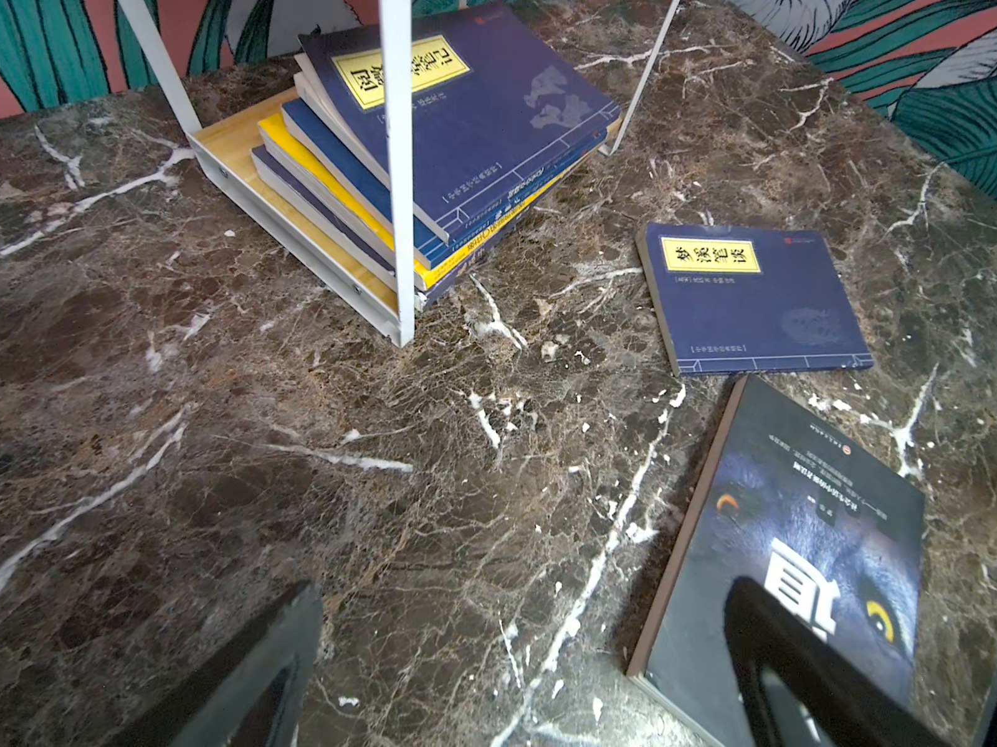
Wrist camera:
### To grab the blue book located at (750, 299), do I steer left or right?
Right.

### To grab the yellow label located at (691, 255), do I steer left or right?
Right.

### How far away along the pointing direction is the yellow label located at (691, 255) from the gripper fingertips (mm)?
Approximately 301 millimeters.

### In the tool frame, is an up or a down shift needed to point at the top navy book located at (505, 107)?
The gripper should go up.

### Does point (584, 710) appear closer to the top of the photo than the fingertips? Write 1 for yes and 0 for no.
0.

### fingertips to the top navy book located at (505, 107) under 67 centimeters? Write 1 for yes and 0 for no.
1

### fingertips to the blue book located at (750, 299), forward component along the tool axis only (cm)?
The blue book located at (750, 299): 27.9 centimeters.

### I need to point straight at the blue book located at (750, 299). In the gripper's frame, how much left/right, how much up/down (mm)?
You'd move 202 millimeters to the right and 29 millimeters down.

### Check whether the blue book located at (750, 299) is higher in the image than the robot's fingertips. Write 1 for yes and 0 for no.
1.

